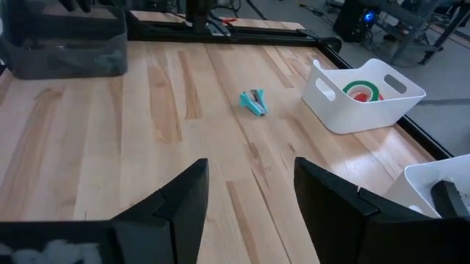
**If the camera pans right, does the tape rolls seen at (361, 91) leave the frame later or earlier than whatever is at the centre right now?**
later

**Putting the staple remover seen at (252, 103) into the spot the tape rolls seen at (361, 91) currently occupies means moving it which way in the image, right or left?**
right

